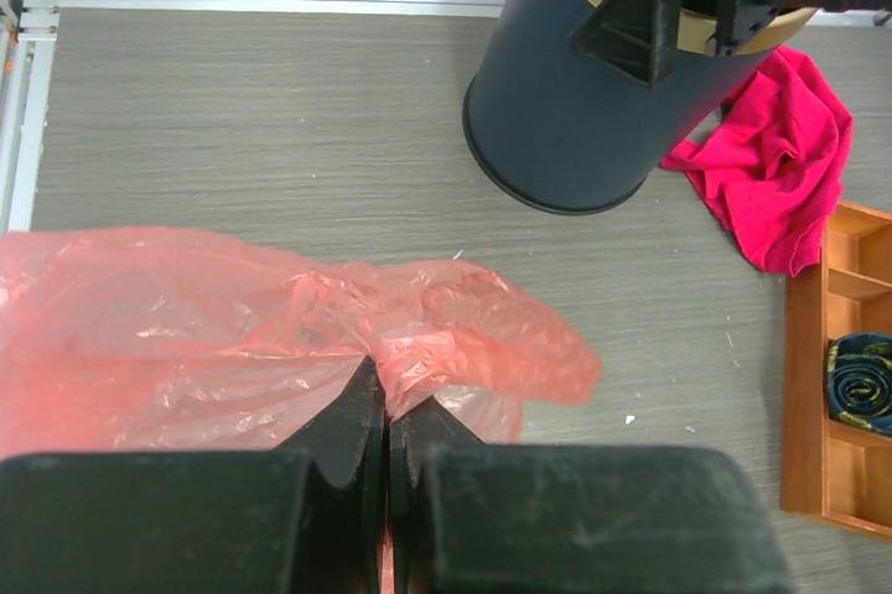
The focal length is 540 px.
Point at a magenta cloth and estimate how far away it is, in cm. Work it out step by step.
Pixel: (762, 170)
Edges: (725, 225), (846, 108)
Size in the image = sqrt((846 - 725)^2 + (225 - 108)^2) = 168 px
Actual size ≈ 19.3 cm
Distance = focal length * actual size / size in the image = 540 * 19.3 / 168 = 62.0 cm
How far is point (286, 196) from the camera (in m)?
0.571
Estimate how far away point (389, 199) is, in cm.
58.3
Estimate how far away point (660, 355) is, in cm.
56.1
